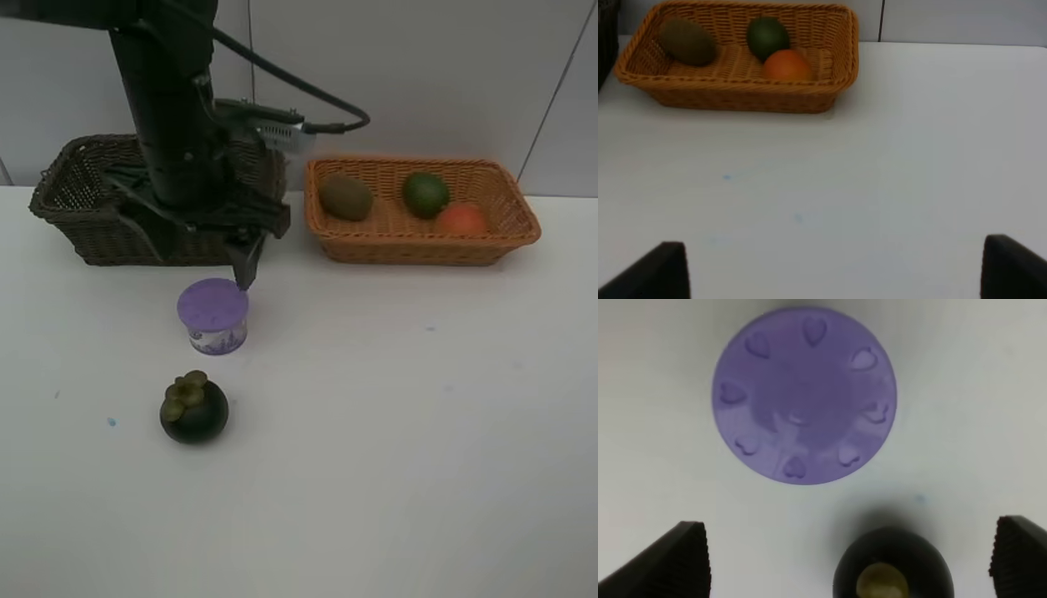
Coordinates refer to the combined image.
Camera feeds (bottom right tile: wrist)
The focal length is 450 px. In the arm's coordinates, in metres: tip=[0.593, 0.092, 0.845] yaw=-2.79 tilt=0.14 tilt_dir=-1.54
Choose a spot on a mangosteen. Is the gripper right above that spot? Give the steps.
Mangosteen: pixel (894, 571)
Going straight down, the gripper lands at: (839, 457)
Error right in the picture ≈ 0.024 m
Error up in the picture ≈ -0.057 m
Picture right, in the arm's axes = (cos(yaw), sin(yaw)) = (cos(-2.79), sin(-2.79)) = (-0.939, -0.344)
Picture up, in the arm's axes = (-sin(yaw), cos(yaw)) = (0.344, -0.939)
Move = error right × picture right + error up × picture up = 0.024 × (-0.939, -0.344) + (-0.057) × (0.344, -0.939) = (-0.042, 0.045) m
Goal = tip + move = (0.593, 0.092) + (-0.042, 0.045) = (0.551, 0.137) m
Length of the move = √((-0.042)² + 0.045²) = 0.062 m
Lined up (within 0.02 m)? 0.062 ≥ 0.02, so no
